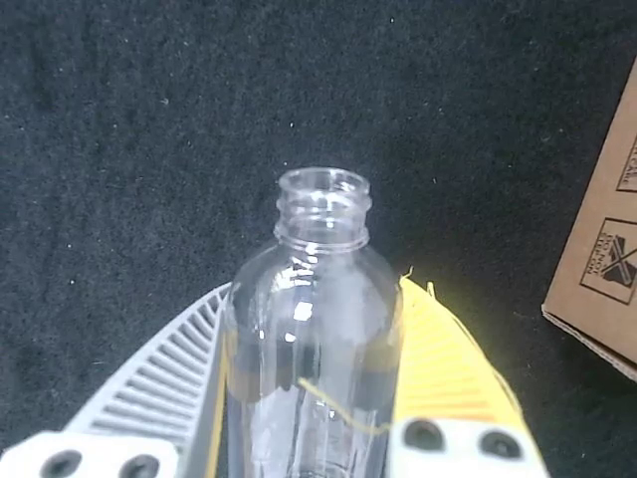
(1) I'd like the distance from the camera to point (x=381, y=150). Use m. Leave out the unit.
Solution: 0.156
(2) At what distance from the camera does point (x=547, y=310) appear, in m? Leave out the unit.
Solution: 0.163
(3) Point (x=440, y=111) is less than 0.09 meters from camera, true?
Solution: no
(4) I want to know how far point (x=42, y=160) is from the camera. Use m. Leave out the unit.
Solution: 0.156
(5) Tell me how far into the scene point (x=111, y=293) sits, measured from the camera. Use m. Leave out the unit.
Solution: 0.163
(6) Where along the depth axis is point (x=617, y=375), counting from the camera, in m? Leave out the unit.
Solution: 0.168
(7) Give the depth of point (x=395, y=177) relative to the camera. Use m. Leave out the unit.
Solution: 0.157
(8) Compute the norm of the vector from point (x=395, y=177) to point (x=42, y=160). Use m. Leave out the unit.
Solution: 0.122
